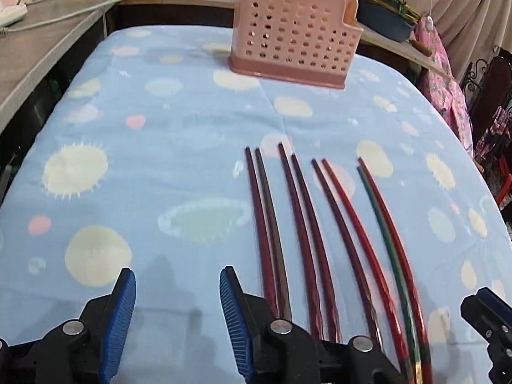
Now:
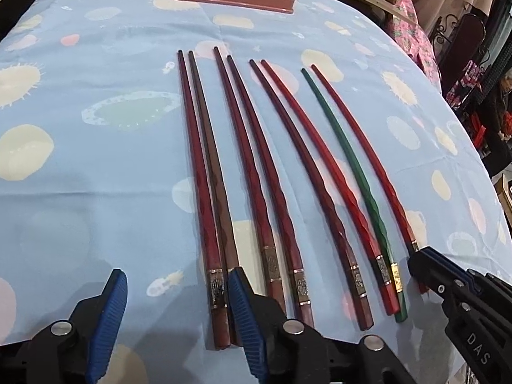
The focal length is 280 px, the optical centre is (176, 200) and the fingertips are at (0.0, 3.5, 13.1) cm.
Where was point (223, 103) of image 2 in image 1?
[289, 214]
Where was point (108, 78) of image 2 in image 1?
[179, 178]
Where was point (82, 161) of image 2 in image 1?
[160, 274]
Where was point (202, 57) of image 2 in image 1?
[268, 156]
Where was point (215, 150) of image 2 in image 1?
[283, 268]
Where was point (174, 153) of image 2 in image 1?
[248, 272]
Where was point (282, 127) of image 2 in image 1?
[340, 240]
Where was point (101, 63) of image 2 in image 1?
[170, 157]
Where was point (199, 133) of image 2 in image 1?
[270, 253]
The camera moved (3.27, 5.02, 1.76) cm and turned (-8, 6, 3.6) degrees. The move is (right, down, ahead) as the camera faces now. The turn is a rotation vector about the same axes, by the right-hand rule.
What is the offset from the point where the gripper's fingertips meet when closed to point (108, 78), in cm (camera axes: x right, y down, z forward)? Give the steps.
In image 1: (179, 178)
Lens distortion: too large to triangulate
Depth by eye ≈ 20.9 cm
Right of the camera ≈ -5.6 cm
Down from the camera ≈ -10.0 cm
From the fingertips = (right, down, depth) − fingertips = (-5.6, -10.0, 20.9) − (0.0, 3.5, 13.1) = (-5.6, -13.5, 7.8) cm
Between the fingers? no
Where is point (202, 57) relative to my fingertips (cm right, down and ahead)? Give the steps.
In image 1: (268, 156)
Lens distortion: too large to triangulate
Depth by eye ≈ 23.3 cm
Right of the camera ≈ 2.4 cm
Down from the camera ≈ -13.1 cm
From the fingertips = (right, down, depth) − fingertips = (2.4, -13.1, 23.3) − (0.0, 3.5, 13.1) = (2.4, -16.6, 10.2) cm
Between the fingers? no
